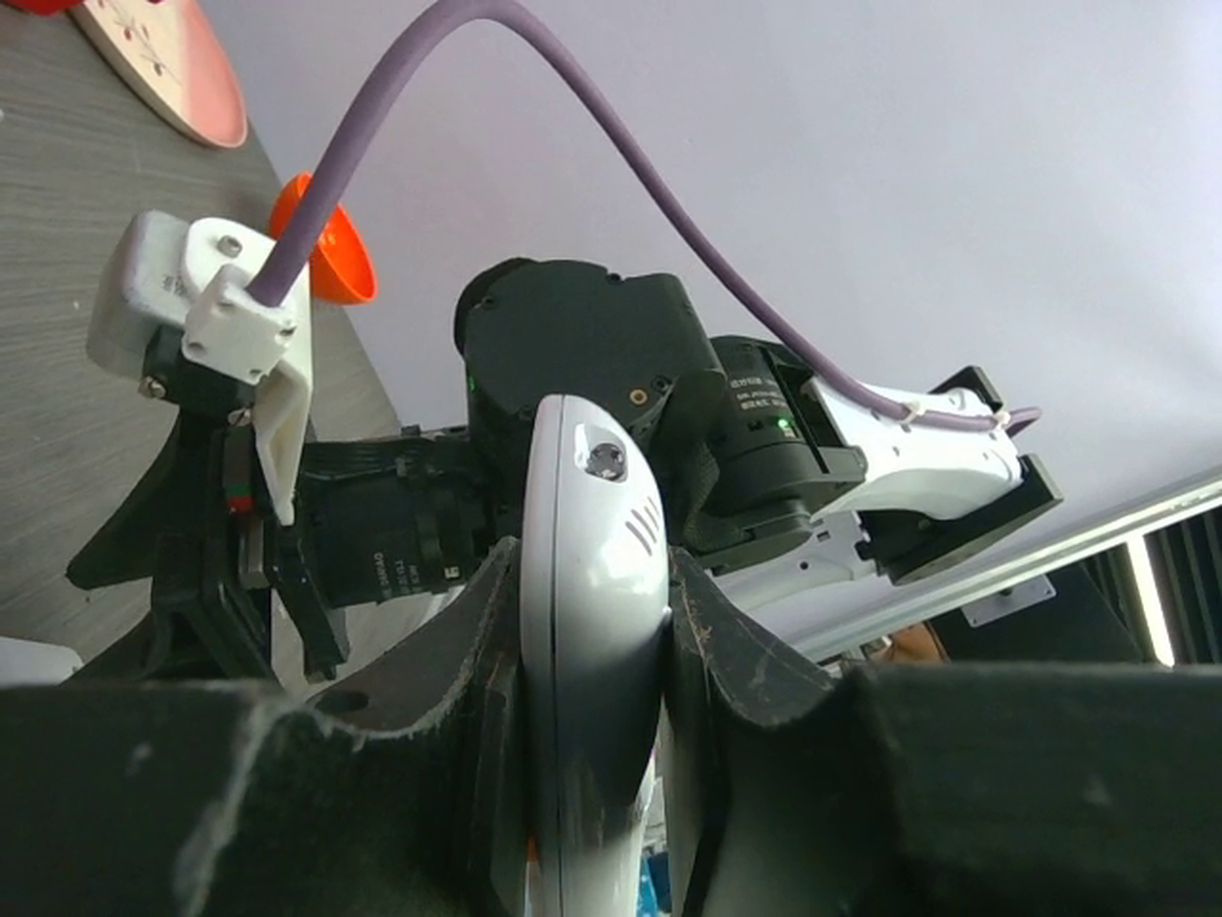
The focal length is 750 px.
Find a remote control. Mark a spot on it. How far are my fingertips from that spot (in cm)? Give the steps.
Where the fingertips would meet: pixel (595, 554), depth ~ 14.9 cm
Remote control: pixel (594, 488), depth ~ 9.5 cm
Forward = object depth - fingertip depth = 9.5 - 14.9 = -5.4 cm
Right of the fingertips ~ 0.1 cm
Down from the fingertips ~ -1.5 cm
Total distance = sqrt(forward**2 + right**2 + down**2) = sqrt((-5.4)**2 + 0.1**2 + (-1.5)**2) = 5.6 cm
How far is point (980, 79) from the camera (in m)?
0.738
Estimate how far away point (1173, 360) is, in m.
0.826
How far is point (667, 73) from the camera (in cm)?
72.9
